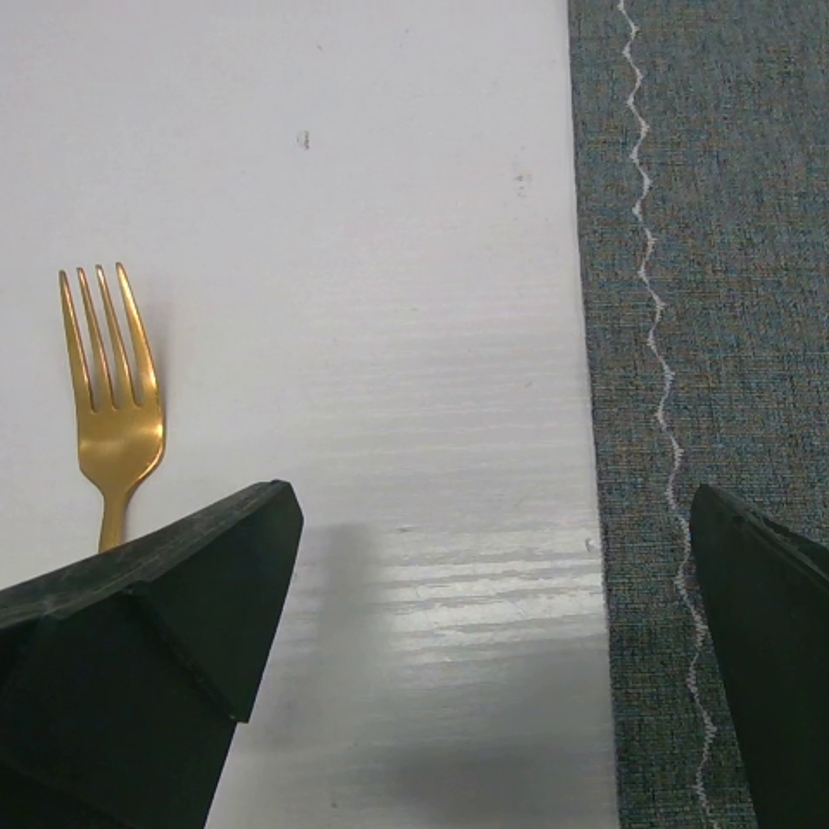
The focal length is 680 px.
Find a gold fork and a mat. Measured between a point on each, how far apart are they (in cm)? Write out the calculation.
Gold fork: at (113, 406), depth ≈ 19.7 cm
Mat: at (816, 259), depth ≈ 20.8 cm
Offset across the image ≈ 21.6 cm
Depth offset = 20.8 - 19.7 = 1.1 cm
Total distance = √(offset across the image² + depth offset²) = √(21.6² + 1.1²) = 21.6 cm
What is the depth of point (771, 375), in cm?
19.6
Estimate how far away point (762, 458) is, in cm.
18.9
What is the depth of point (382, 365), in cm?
20.4
